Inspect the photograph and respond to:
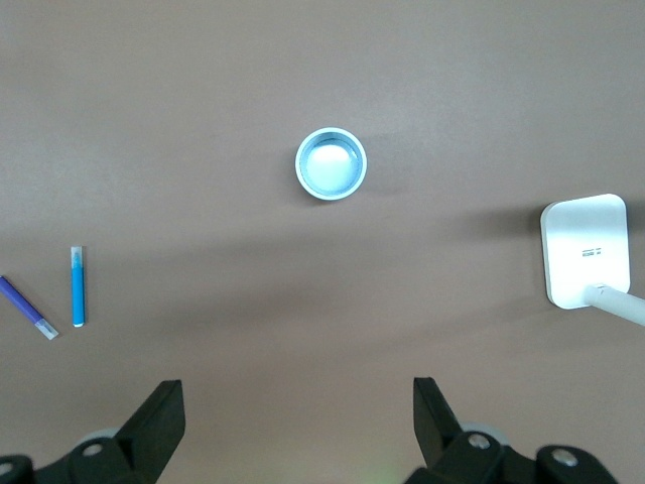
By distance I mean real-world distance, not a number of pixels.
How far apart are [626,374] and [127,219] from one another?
2.746ft

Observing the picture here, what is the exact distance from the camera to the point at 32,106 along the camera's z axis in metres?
0.579

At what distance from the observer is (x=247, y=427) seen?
2.165ft

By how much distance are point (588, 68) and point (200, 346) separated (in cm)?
72.2

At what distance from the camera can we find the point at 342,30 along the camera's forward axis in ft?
1.812

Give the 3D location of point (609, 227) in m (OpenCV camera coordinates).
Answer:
(0.421, -0.024, 0.573)

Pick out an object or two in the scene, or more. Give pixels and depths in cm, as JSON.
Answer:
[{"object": "blue cup", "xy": [332, 164], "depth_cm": 57.0}]

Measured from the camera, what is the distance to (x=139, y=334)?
0.636m

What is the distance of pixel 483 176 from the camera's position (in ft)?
1.910

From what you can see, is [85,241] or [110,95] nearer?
[110,95]

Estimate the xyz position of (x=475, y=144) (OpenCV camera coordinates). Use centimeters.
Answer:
(22.2, -14.6, 57.5)

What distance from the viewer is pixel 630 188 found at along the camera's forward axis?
579mm

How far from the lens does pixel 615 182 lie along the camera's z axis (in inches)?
22.77

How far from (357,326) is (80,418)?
504mm

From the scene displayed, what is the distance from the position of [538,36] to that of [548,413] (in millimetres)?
588

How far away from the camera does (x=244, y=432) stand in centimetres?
66.2

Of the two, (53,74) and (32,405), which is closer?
(53,74)

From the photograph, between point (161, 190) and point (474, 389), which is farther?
point (474, 389)
